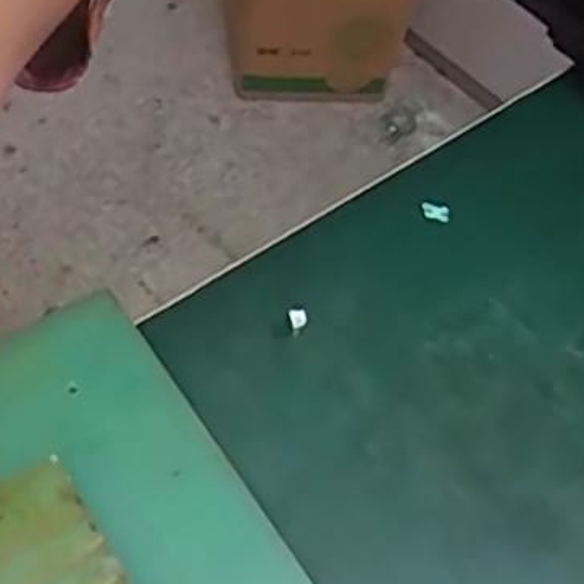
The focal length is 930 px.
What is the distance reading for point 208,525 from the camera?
0.982 feet

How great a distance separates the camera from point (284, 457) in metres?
0.32

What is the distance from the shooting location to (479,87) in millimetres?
1446

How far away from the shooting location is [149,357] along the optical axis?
322mm

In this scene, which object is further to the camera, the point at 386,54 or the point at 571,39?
the point at 386,54

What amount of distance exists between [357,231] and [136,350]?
0.10m

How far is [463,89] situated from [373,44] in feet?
0.68

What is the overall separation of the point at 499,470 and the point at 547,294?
0.261 ft

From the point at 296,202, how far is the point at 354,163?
4.85 inches

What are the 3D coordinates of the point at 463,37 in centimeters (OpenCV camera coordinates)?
(25.3, -37.5, 136.6)

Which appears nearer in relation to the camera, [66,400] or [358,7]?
[66,400]

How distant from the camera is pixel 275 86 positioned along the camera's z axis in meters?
1.37

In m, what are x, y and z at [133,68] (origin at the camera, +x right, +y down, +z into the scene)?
(-0.241, -0.339, 1.370)

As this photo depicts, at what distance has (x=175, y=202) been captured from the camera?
128.4 centimetres

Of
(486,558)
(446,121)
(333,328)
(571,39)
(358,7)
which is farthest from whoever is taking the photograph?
(446,121)

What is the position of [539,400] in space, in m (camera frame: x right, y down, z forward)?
(0.088, 0.038, 0.348)

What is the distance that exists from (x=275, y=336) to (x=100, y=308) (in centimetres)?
6.4

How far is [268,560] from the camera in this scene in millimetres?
295

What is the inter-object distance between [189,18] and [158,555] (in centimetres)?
121.5

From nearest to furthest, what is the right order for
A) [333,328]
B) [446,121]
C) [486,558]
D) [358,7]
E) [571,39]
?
[486,558] < [333,328] < [571,39] < [358,7] < [446,121]

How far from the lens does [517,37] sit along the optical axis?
1.28 metres

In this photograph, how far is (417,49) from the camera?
57.97 inches

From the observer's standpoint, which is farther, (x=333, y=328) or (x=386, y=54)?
(x=386, y=54)
